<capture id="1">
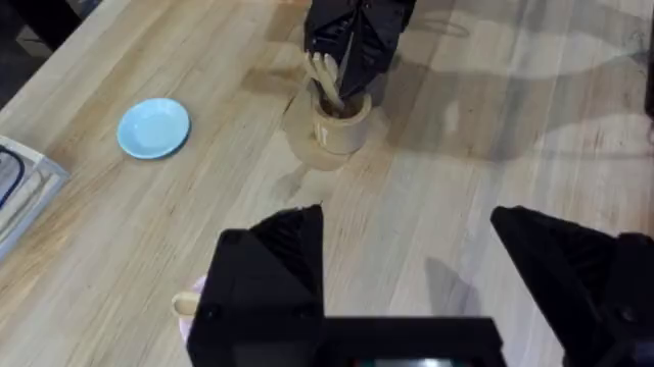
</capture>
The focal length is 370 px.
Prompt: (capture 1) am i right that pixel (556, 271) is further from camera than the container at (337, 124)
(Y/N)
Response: N

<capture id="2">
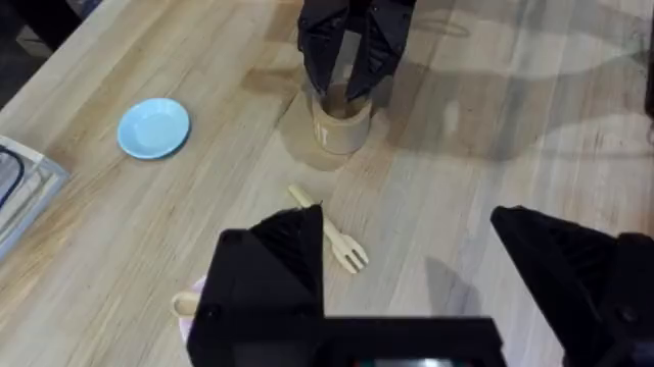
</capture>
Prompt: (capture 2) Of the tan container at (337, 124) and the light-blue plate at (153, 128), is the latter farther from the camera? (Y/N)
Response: Y

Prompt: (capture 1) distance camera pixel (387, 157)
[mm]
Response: Somewhere near 406 mm.

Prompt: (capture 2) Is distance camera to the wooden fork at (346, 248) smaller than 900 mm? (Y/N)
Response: Y

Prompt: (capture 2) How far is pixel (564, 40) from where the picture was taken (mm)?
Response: Roughly 471 mm.

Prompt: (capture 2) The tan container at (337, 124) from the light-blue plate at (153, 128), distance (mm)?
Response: Approximately 216 mm.

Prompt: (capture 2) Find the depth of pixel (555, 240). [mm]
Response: Roughly 136 mm from the viewpoint.

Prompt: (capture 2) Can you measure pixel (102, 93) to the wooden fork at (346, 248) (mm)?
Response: That's roughly 349 mm.

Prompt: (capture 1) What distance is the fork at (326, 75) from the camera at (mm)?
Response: It's 343 mm away.

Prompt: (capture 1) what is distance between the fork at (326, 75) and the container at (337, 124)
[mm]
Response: Around 47 mm, point to point.

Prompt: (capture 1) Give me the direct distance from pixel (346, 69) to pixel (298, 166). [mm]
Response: About 116 mm apart.

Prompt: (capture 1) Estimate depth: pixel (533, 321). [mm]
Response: About 333 mm from the camera.

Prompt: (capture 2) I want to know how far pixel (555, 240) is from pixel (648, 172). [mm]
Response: About 364 mm, straight-line.

